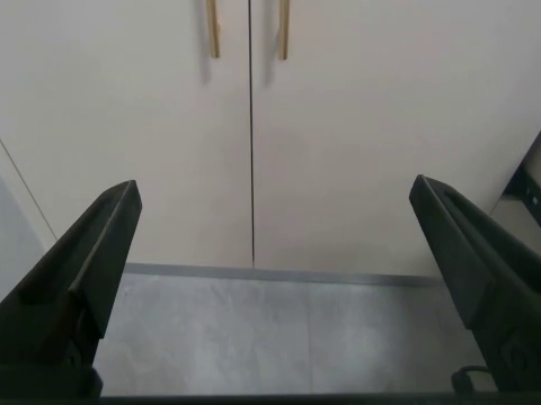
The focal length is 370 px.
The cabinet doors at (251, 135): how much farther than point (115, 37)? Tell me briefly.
By about 10.6 cm.
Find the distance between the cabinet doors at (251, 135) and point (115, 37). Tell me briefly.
22.6 cm
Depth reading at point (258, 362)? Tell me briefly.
Roughly 75.6 cm from the viewpoint.
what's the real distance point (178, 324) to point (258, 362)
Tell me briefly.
Straight line: 19.9 cm.
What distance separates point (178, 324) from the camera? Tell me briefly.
It's about 80.9 cm away.
